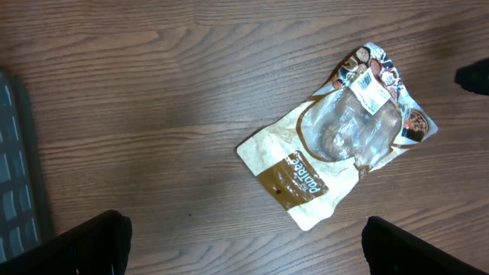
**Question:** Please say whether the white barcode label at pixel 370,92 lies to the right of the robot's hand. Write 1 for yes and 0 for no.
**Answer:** 1

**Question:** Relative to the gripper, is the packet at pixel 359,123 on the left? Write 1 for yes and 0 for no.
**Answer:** 0

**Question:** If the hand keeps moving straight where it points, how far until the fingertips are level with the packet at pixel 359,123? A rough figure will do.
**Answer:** 23 cm

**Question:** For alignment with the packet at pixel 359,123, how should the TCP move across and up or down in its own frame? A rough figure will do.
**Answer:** right: 15 cm, down: 5 cm

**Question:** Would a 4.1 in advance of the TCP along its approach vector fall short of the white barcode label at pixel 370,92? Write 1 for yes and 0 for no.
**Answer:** 1

